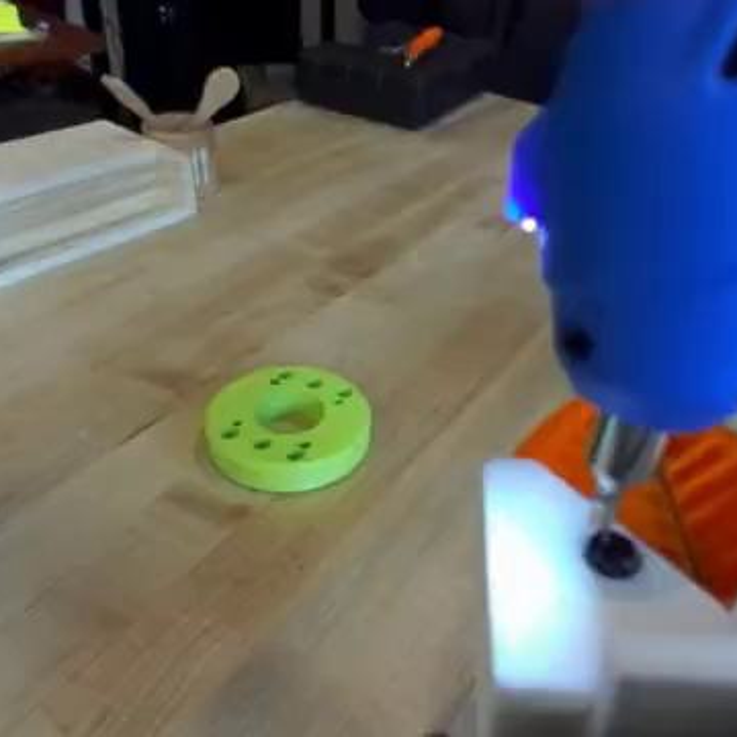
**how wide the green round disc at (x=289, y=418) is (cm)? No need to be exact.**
9

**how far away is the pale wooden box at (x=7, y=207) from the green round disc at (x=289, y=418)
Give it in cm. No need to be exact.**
28

